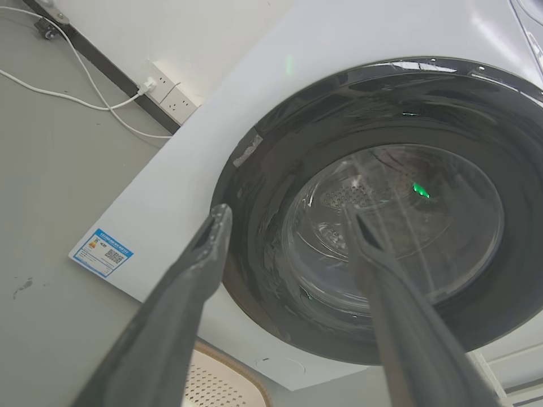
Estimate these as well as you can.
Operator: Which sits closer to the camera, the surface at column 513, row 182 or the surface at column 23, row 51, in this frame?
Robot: The surface at column 513, row 182
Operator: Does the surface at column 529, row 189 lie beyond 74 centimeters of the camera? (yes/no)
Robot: No
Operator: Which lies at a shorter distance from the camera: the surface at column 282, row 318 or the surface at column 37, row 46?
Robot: The surface at column 282, row 318
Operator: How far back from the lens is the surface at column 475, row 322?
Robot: 40.5 centimeters
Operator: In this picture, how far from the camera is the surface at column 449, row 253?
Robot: 42.3 centimeters
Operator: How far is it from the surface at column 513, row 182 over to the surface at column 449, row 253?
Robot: 16.0 centimeters
